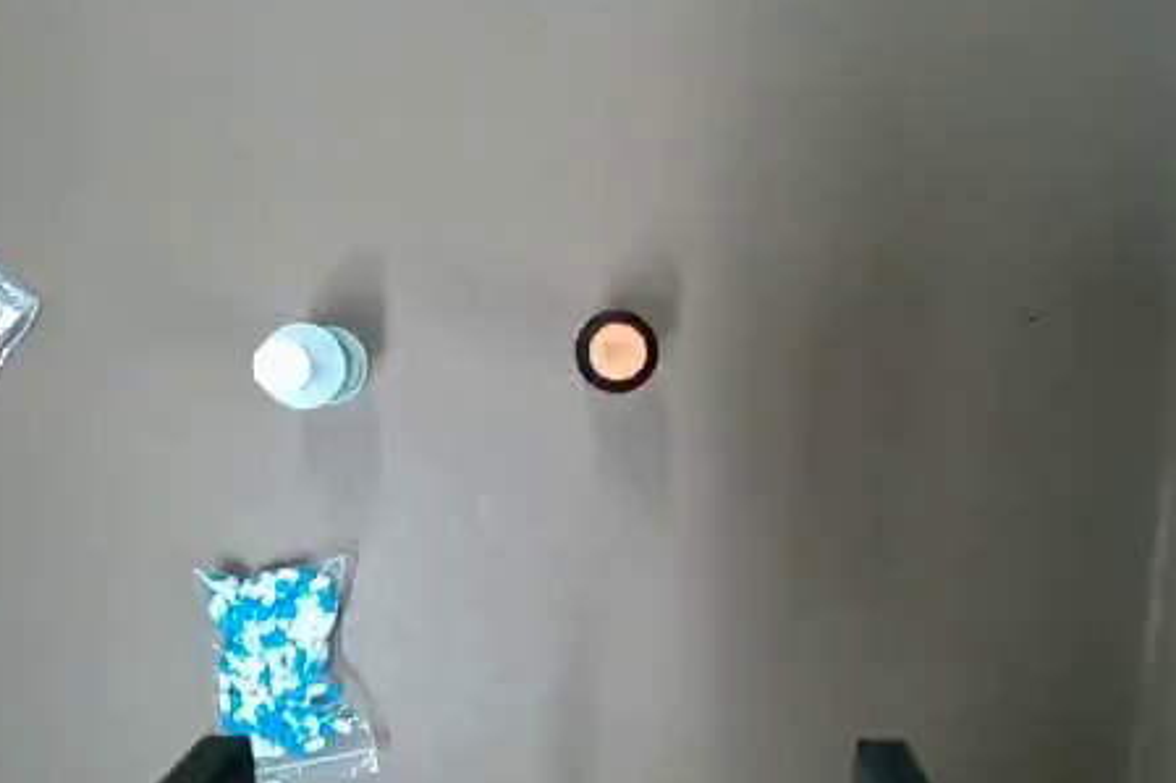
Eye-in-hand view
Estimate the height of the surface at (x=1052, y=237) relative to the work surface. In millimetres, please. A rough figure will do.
0 millimeters
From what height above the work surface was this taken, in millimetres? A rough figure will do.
609 millimeters
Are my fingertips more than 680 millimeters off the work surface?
No
